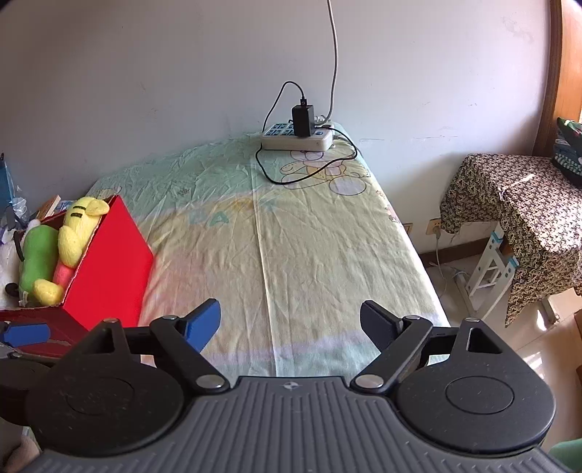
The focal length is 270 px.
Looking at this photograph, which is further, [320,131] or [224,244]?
[320,131]

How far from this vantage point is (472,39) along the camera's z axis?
52.1 cm

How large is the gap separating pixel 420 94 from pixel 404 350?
82.3cm

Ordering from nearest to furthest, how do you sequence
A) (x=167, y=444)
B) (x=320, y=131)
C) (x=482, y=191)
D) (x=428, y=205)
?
(x=167, y=444)
(x=320, y=131)
(x=482, y=191)
(x=428, y=205)

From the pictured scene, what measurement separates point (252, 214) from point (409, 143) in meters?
0.604

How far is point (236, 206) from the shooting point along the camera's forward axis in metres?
0.467

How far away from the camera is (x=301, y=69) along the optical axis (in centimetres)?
60.1

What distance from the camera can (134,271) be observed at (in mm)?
335

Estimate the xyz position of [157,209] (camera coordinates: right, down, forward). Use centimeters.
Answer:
(-27.6, -5.5, 50.3)

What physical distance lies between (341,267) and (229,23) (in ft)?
2.020

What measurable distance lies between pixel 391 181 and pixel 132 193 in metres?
0.786

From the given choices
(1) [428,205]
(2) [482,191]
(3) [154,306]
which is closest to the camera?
(3) [154,306]

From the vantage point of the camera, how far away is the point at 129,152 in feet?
2.232

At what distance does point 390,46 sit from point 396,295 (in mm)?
651

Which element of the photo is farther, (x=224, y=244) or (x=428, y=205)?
(x=428, y=205)

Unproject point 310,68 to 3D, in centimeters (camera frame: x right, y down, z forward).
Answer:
(4.4, -43.1, 60.2)

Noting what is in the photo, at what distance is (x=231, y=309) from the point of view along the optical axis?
0.318m

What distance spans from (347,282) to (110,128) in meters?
0.764

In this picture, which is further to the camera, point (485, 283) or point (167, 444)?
point (485, 283)

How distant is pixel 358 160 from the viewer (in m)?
0.534

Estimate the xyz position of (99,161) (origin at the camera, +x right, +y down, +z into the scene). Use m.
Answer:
(-0.611, -0.238, 0.676)

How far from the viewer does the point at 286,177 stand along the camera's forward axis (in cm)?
51.4

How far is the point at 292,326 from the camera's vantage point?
29.1cm
